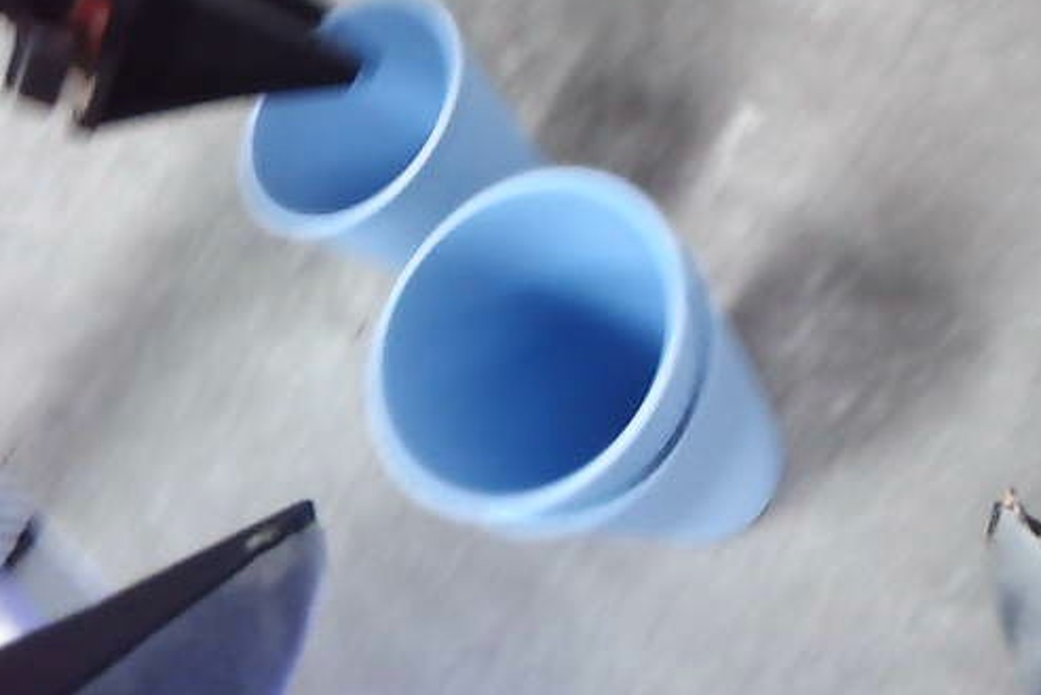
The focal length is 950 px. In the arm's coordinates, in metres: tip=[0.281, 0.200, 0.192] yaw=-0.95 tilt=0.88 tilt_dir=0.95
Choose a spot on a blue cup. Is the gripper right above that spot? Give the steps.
Blue cup: pixel (362, 165)
Spot straight below the gripper: (868, 674)
Offset right in the picture ≈ -0.158 m
Offset up in the picture ≈ 0.176 m
Picture right, in the arm's axes = (cos(yaw), sin(yaw)) = (cos(-0.95), sin(-0.95)) = (0.582, -0.813)
Picture up, in the arm's axes = (-sin(yaw), cos(yaw)) = (0.813, 0.582)
Move = offset right * picture right + offset up * picture up = -0.158 * (0.582, -0.813) + 0.176 * (0.813, 0.582) = (0.051, 0.231) m
Target = tip + move = (0.281, 0.200) + (0.051, 0.231) = (0.332, 0.431) m
Distance to move = sqrt(0.051^2 + 0.231^2) = 0.237 m
Lined up (within 0.02 m)? 0.237 >= 0.02, so no
